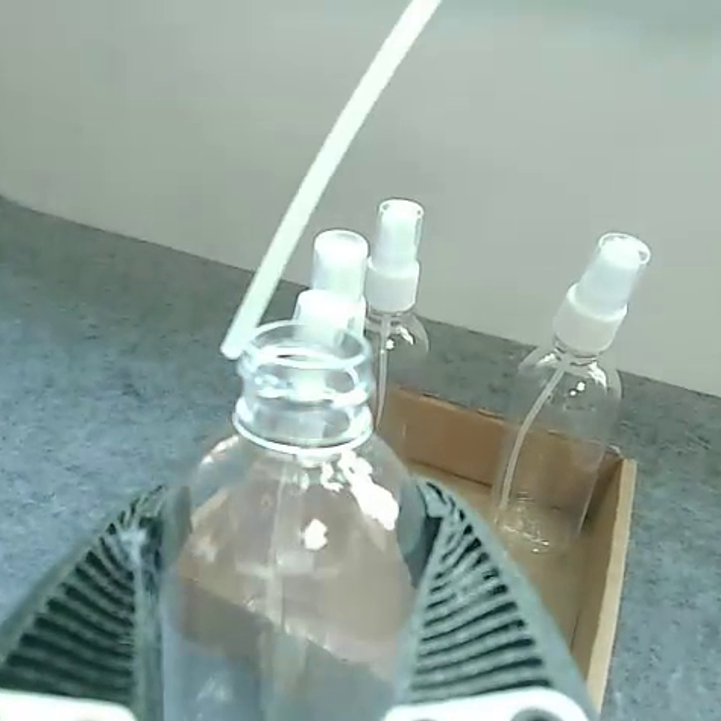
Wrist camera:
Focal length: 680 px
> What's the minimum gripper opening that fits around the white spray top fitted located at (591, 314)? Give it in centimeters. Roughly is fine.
It measures about 2cm.
